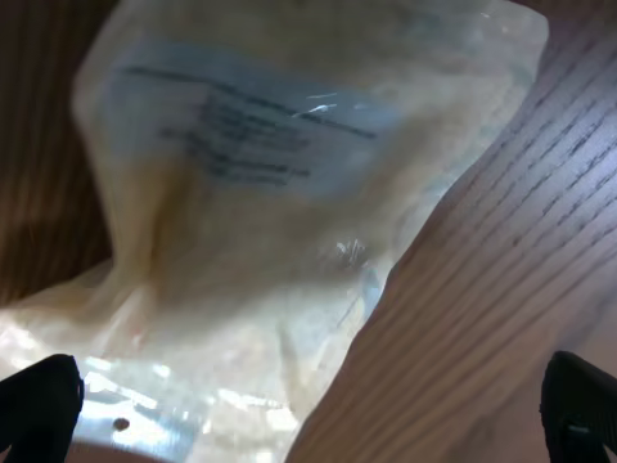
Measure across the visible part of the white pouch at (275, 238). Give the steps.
Real size ~ 13.9 cm
Edges: (86, 147), (380, 290)
Size in pixels = sqrt((380 - 86)**2 + (290 - 147)**2) = 327 px
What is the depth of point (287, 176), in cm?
16.0
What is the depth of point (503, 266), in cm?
15.4
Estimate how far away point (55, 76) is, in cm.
17.9
